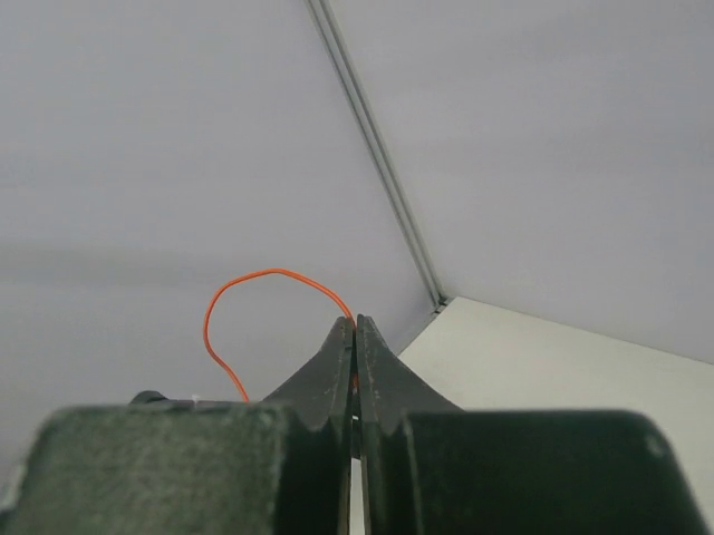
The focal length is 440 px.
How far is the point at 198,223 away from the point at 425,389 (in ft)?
2.363

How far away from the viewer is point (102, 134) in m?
0.626

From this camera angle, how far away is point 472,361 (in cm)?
90.2

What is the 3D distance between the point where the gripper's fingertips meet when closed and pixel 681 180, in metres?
0.599

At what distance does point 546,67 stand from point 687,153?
0.685 feet

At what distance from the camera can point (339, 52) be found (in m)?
0.832

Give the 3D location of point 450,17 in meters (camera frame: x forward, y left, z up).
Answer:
(0.643, -0.137, 0.382)

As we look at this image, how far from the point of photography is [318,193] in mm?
873

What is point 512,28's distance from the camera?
58.9 centimetres

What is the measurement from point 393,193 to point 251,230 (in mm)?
341

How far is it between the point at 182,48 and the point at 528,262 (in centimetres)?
71.0

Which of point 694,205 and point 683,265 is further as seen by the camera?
point 683,265

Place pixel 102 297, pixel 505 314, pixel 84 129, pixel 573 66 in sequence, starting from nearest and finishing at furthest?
pixel 573 66 → pixel 84 129 → pixel 102 297 → pixel 505 314

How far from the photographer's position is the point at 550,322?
2.963 feet

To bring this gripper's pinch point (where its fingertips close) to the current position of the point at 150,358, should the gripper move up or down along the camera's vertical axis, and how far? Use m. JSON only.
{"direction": "down", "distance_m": 0.126}

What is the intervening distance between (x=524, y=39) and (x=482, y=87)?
10.1 centimetres

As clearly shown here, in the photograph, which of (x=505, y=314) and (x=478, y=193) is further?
(x=505, y=314)

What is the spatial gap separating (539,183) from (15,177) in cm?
76.9

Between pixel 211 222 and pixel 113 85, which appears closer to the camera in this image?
pixel 113 85

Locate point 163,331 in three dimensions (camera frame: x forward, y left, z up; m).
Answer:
(0.737, 0.332, -0.099)

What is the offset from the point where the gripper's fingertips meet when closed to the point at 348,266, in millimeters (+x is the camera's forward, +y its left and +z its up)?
(806, 20, 32)

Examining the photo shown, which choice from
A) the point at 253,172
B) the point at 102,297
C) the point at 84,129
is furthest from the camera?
the point at 253,172

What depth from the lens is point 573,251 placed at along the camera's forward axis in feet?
2.460

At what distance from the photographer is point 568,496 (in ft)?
0.096

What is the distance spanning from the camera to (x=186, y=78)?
0.683 metres

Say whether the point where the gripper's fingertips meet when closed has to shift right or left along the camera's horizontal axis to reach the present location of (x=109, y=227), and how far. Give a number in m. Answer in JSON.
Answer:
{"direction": "left", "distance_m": 0.376}

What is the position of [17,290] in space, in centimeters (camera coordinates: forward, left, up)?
(60.0, 47.5, -2.3)
